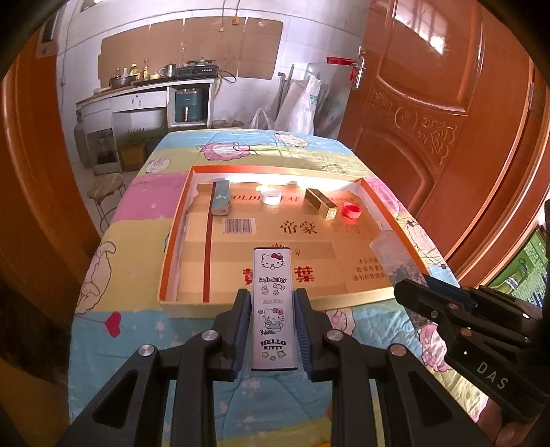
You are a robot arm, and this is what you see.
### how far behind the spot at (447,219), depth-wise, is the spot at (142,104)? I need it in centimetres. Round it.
Approx. 63 cm

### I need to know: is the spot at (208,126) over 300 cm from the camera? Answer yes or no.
No

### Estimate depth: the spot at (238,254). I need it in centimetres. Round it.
Approx. 23 cm

